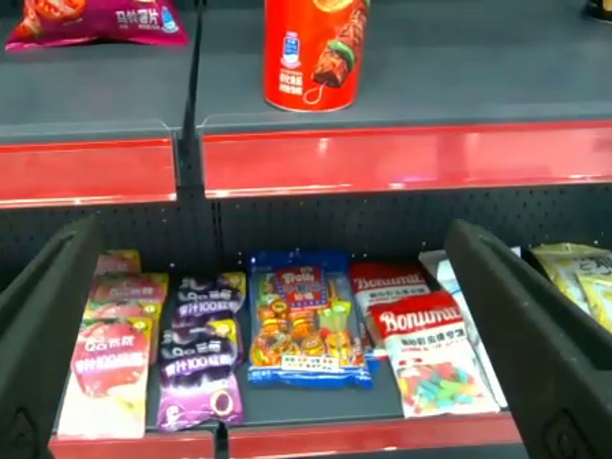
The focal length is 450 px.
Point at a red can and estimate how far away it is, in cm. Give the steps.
Position in the image: (314, 55)
Edges: (264, 56), (361, 56)
Size in pixels = 361 - 264 = 97 px
Actual size ≈ 6.2 cm
Depth = focal length × actual size / size in pixels = 450 × 6.2 / 97 = 28.8 cm
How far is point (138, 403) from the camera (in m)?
0.574
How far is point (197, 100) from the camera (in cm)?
31.5
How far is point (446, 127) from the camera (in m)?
0.275
